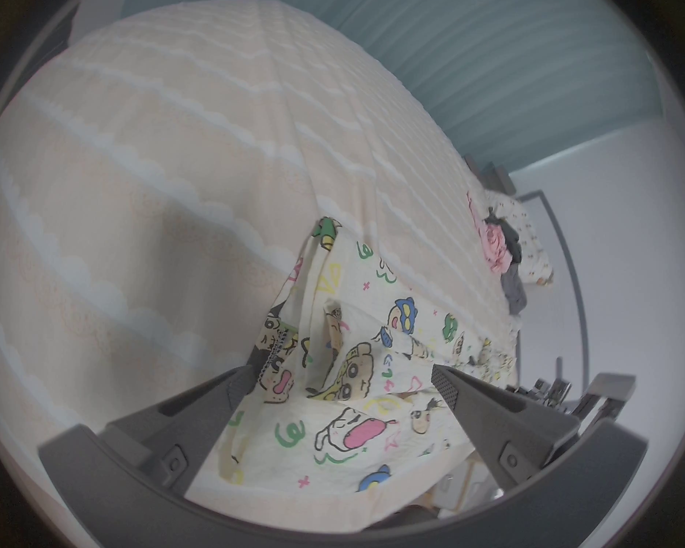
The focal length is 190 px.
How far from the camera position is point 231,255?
0.109 m

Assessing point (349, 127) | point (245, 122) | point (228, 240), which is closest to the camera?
point (228, 240)

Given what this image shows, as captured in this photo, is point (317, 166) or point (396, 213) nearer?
point (317, 166)

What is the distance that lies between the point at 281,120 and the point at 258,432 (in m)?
0.239

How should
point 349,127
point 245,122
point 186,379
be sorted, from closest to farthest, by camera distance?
point 186,379 → point 245,122 → point 349,127

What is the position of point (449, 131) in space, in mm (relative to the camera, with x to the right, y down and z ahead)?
(779, -1043, 1065)

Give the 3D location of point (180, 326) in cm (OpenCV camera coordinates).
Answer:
(-8.8, 2.8, 8.1)

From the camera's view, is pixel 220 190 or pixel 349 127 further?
pixel 349 127

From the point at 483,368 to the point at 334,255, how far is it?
381mm

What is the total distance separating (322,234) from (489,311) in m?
0.566

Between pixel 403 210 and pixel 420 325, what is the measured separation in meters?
0.159

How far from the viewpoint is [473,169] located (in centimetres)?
123.2

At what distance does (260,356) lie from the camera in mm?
104

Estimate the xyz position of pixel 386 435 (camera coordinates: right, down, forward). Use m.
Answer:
(0.035, 0.125, 0.117)

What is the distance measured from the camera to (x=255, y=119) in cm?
13.5

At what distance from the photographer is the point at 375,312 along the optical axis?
0.505ft

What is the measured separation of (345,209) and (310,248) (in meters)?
0.071

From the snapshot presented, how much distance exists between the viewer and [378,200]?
0.223 metres

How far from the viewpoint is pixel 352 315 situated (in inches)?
4.48

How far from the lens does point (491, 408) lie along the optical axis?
0.149 feet

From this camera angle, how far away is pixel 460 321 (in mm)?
278

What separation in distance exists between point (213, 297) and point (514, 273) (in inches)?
44.35
